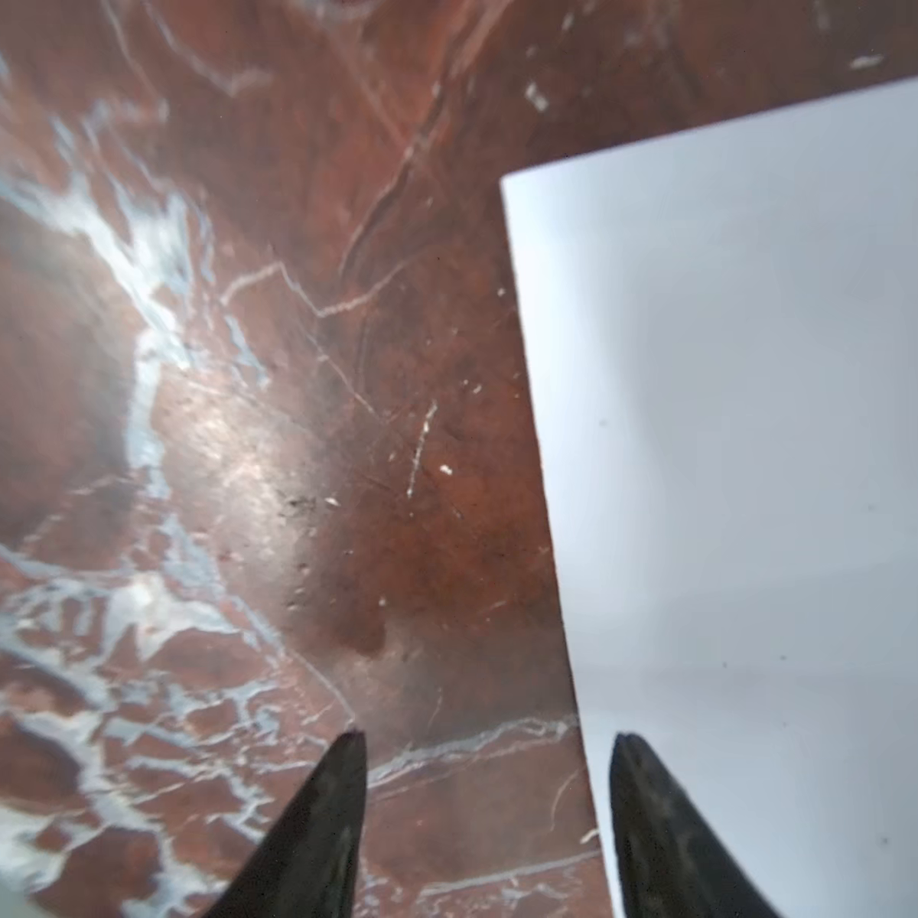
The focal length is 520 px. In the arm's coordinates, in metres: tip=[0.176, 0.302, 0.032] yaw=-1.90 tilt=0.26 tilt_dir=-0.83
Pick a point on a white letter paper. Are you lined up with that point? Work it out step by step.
White letter paper: pixel (879, 437)
Spot straight below the gripper: (476, 675)
Error right in the image ≈ 0.088 m
Error up in the image ≈ 0.051 m
Image right, in the arm's axes = (cos(yaw), sin(yaw)) = (cos(-1.90), sin(-1.90)) = (-0.323, -0.946)
Image up, in the arm's axes = (-sin(yaw), cos(yaw)) = (0.946, -0.323)
Move = error right × image right + error up × image up = 0.088 × (-0.323, -0.946) + 0.051 × (0.946, -0.323) = (0.020, -0.100) m
New position = tip + move = (0.176, 0.302) + (0.020, -0.100) = (0.196, 0.202) m
Length of the move = √(0.020² + (-0.100)²) = 0.102 m
Lined up (within 0.02 m)? 0.102 ≥ 0.02, so no
